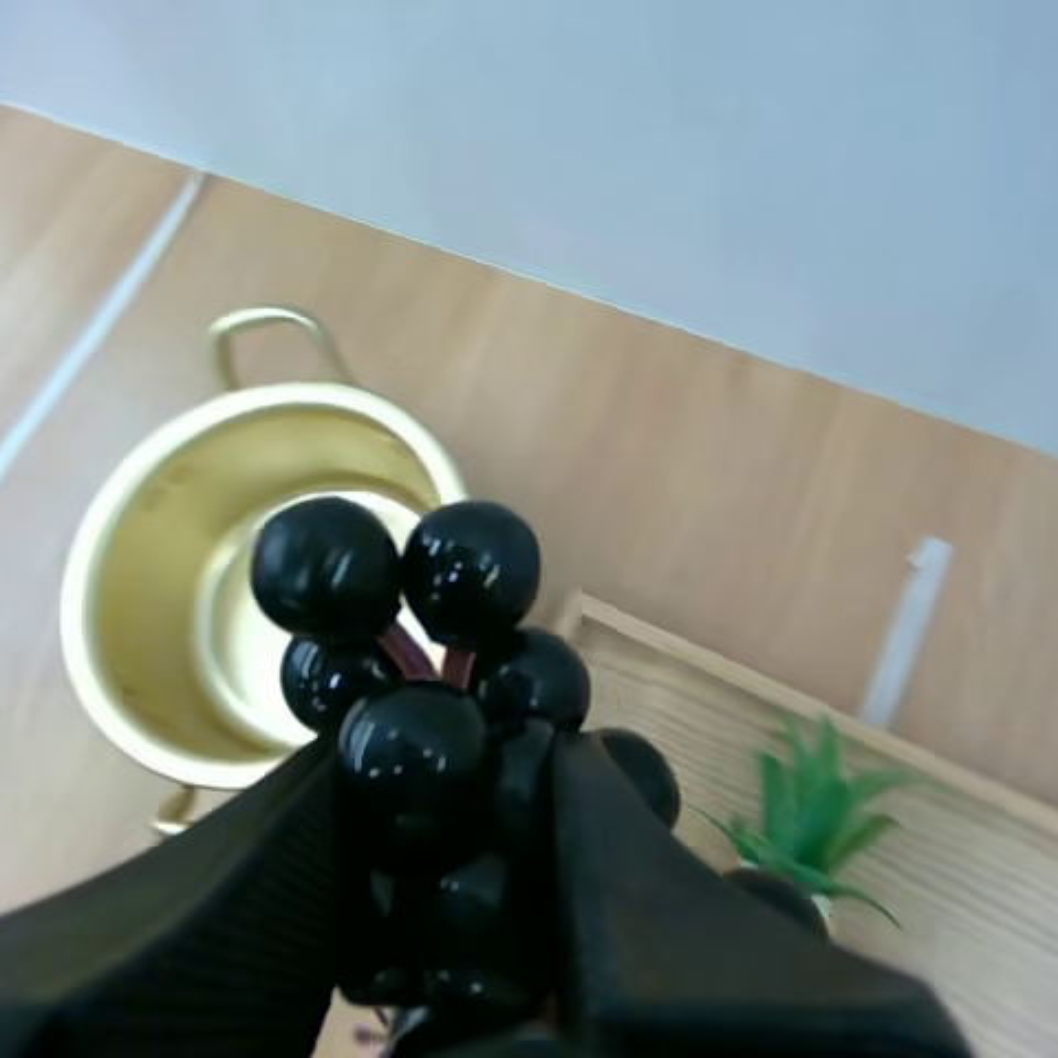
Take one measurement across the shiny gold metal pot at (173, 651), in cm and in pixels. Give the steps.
True size ~ 16.2 cm
Edges: (119, 747), (350, 387)
Size in the image = sqrt((350 - 119)**2 + (747 - 387)**2) = 428 px
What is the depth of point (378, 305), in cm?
45.6
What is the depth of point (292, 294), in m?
0.466
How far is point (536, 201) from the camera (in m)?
0.387
